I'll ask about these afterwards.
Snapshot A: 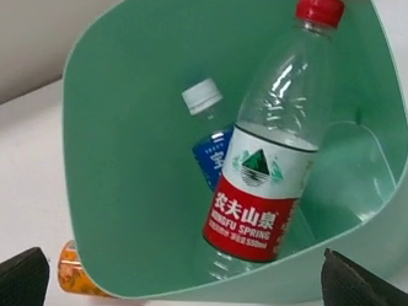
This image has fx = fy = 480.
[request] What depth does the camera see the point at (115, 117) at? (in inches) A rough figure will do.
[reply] 15
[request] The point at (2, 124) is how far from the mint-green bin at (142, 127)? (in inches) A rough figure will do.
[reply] 18
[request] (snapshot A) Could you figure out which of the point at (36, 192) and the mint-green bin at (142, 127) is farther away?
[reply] point at (36, 192)
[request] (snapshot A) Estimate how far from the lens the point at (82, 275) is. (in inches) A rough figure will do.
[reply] 20
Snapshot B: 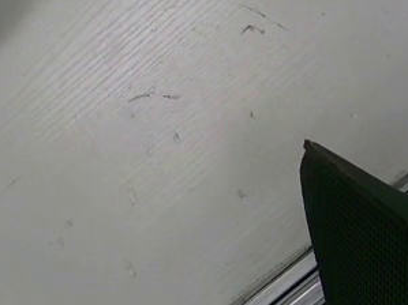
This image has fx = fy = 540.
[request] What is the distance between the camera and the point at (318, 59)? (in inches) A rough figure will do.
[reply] 13
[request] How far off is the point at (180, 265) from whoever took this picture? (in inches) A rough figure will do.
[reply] 14
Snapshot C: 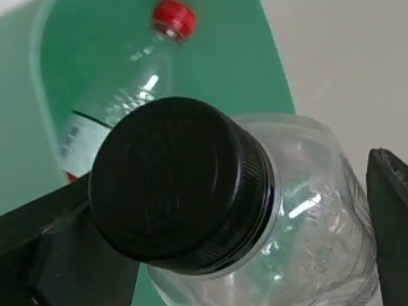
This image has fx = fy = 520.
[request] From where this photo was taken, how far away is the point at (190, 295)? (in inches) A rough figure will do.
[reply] 5
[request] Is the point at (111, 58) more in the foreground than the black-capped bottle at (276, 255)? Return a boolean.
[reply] False
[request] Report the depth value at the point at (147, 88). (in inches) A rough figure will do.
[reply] 14
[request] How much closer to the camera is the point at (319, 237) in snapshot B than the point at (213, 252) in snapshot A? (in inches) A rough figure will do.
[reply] 9
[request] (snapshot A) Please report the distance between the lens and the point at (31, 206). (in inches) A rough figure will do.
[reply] 27
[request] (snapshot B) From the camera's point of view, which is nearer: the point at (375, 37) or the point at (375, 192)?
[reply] point at (375, 192)
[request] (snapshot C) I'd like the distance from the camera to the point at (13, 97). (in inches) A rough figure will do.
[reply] 9
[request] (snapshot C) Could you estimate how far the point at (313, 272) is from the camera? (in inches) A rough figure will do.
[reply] 5
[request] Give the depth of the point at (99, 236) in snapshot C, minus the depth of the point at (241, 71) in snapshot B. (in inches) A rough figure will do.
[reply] -10
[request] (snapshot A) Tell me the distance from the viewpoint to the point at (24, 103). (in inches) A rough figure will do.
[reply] 30
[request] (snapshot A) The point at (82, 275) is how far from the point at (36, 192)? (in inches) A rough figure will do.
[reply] 8
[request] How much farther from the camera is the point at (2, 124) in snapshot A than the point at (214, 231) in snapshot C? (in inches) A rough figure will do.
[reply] 27
